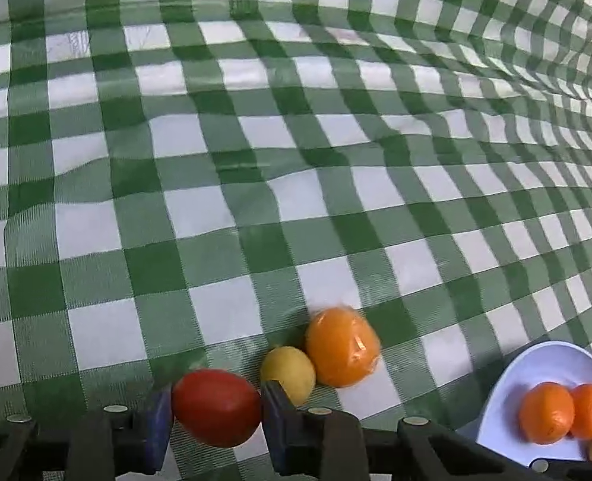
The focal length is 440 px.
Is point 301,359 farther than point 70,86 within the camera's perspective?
No

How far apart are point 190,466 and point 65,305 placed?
0.315ft

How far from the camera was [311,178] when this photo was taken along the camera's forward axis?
27.7 centimetres

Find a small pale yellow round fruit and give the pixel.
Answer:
(288, 376)

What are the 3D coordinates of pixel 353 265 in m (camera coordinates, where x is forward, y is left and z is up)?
(0.256, -0.034, -0.014)

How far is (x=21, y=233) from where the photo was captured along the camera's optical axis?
0.635ft

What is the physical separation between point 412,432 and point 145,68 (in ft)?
0.947

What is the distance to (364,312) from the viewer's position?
0.244m

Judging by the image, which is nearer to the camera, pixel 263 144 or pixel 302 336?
pixel 302 336

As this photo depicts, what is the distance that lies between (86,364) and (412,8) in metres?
0.460

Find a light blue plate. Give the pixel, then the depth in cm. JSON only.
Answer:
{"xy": [521, 367], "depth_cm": 23.9}

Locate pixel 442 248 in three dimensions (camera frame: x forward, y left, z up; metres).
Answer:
(0.286, -0.099, -0.004)

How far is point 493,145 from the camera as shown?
0.381 m

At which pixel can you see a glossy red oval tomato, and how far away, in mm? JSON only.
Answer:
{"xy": [217, 408], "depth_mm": 133}

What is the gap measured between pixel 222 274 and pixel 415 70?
28.8 cm

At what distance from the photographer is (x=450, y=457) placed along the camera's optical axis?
0.268ft

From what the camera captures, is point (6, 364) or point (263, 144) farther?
point (263, 144)

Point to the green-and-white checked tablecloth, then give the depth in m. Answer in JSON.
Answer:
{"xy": [113, 184], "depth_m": 0.229}

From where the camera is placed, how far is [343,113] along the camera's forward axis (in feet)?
1.082

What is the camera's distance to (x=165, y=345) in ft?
0.644

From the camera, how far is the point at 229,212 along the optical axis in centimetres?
24.4
